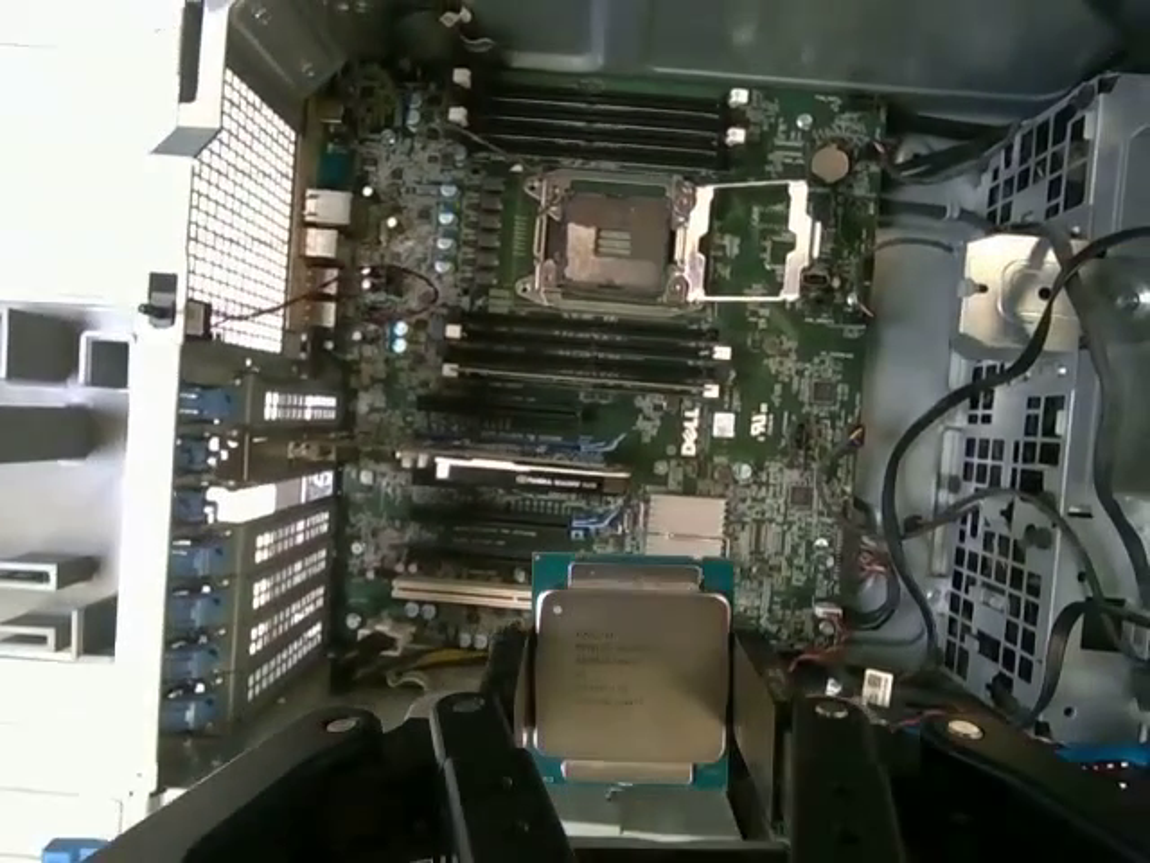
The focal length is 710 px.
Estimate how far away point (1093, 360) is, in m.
0.280
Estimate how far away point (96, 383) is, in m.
0.382
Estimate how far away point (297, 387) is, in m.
0.332
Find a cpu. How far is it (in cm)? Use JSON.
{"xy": [629, 671], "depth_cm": 15.7}
